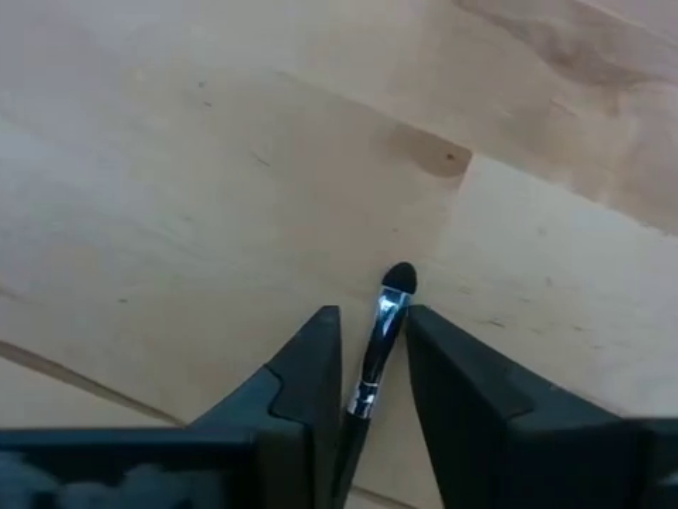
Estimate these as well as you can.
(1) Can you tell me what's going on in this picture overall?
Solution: A dark gripper with two jaws is positioned around a slim black applicator or brush with shiny silver bands and a rounded dark tip. Beneath it is a pale wooden surface with visible grain, small marks and seams between boards.
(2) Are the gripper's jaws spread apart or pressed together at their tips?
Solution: The jaws are spread apart at their tips.
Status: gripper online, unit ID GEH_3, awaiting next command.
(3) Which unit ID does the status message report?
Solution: GEH_3
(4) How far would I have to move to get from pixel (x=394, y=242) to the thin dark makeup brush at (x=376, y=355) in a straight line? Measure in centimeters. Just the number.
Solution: 2.5
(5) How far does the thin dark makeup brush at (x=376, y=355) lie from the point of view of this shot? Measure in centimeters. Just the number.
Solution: 10.1
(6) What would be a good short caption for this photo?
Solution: Gripper around a slim applicator on wood
